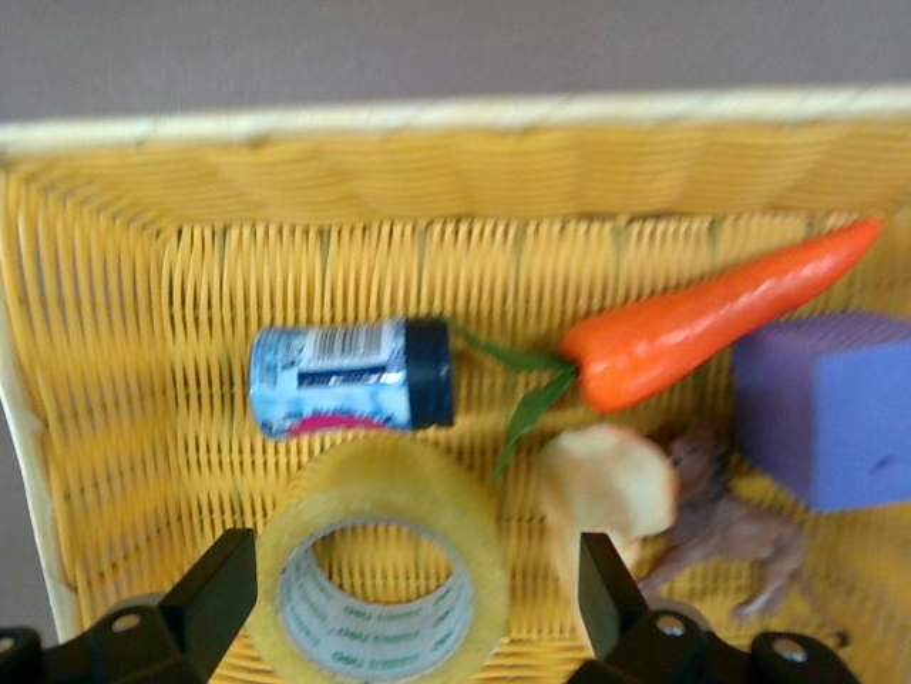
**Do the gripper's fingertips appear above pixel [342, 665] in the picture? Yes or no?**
Yes.

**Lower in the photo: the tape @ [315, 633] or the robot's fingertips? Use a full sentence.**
In the photo, the tape @ [315, 633] appears lower than the robot's fingertips.

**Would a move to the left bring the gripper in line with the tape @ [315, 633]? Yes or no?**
Yes

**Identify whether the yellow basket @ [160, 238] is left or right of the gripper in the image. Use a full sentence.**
In this image, the yellow basket @ [160, 238] sits on the gripper's left.

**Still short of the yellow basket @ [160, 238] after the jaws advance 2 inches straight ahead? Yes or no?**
Yes

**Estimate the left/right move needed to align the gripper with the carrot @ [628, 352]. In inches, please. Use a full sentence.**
Laterally, the carrot @ [628, 352] lies away from the gripper tips by 3.1 inches to the right.

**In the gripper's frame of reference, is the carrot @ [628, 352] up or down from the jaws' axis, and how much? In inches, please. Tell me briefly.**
Move the gripper 1.9 inches up.

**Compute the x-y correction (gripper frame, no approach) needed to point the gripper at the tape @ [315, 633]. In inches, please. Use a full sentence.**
The gripper should go 2.1 inches to the left and 3.2 inches down.

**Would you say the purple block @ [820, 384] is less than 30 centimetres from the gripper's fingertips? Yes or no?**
Yes

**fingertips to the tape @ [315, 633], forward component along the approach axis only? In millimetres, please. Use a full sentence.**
Ignoring sideways offset, the tape @ [315, 633] is ahead of the fingertips along the gripper's pointing direction by 78 millimetres.

